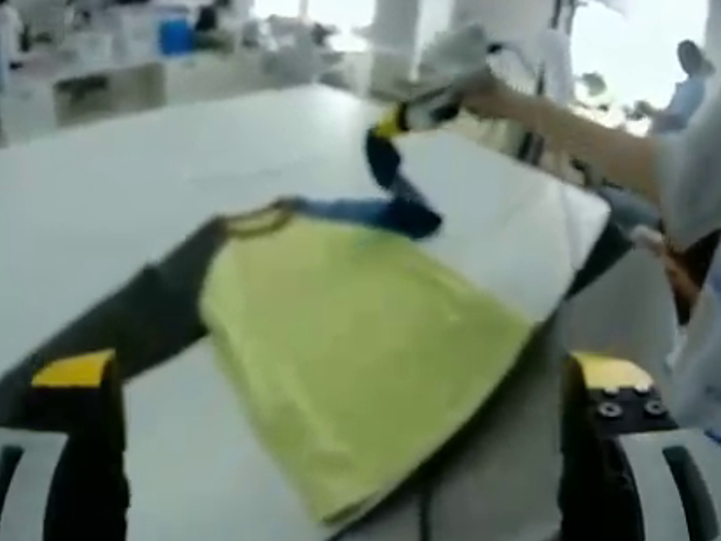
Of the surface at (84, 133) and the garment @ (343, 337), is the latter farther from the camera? nope
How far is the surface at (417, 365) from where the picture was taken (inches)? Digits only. 15.4
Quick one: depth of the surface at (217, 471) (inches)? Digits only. 10.6
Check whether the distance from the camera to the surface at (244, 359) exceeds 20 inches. nope
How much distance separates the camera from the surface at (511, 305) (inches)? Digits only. 19.1
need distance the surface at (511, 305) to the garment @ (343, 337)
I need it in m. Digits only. 0.238
